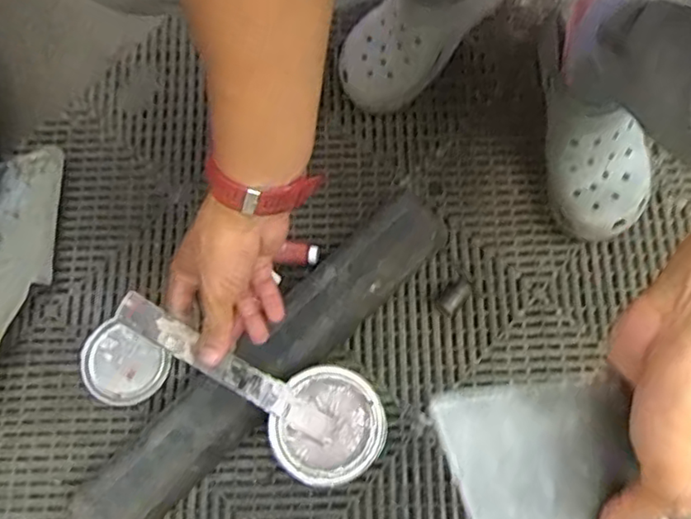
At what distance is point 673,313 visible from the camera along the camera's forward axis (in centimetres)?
28.8

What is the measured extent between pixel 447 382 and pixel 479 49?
0.422 metres

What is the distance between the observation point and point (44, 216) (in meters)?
0.750

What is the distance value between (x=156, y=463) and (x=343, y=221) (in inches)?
13.19

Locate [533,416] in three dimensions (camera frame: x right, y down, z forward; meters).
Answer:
(0.100, 0.084, 0.333)

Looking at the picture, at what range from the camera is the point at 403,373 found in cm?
71.2

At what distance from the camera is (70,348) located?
74.4 centimetres

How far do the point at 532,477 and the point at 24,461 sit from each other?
1.946 ft

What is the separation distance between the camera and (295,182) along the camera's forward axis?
450 millimetres

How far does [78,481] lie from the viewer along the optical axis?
0.698m

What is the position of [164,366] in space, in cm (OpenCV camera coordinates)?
(-20.3, 12.0, 72.2)

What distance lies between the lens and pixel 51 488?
2.282ft

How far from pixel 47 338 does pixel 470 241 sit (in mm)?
502

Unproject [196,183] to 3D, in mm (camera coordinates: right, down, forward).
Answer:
(-184, -94, 791)

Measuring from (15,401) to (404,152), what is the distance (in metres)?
0.533

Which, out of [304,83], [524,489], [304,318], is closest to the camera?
[524,489]

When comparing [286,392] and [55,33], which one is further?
[55,33]

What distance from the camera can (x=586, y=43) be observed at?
1.963 ft

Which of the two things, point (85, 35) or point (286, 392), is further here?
point (85, 35)

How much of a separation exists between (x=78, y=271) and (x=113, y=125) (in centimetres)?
19.3

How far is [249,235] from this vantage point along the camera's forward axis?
1.521 feet

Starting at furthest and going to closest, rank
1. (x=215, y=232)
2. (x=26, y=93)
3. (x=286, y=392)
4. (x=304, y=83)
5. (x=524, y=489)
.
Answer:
1. (x=26, y=93)
2. (x=286, y=392)
3. (x=215, y=232)
4. (x=304, y=83)
5. (x=524, y=489)

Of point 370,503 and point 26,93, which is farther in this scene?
point 26,93
